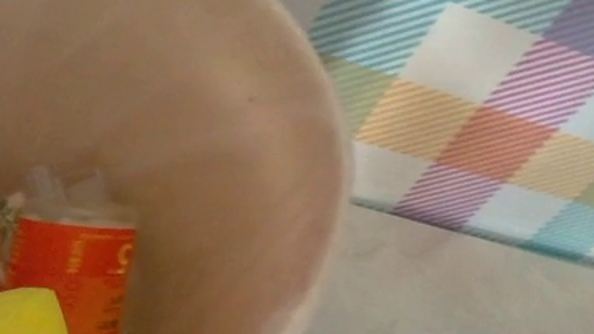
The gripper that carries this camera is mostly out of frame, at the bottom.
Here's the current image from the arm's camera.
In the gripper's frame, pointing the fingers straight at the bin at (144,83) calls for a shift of 126 millimeters to the left and 80 millimeters down.
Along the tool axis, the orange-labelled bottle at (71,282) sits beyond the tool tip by 161 millimeters.
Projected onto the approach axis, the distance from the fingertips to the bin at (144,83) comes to 244 millimeters.
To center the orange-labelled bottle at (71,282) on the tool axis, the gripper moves 146 millimeters to the left and 146 millimeters down.
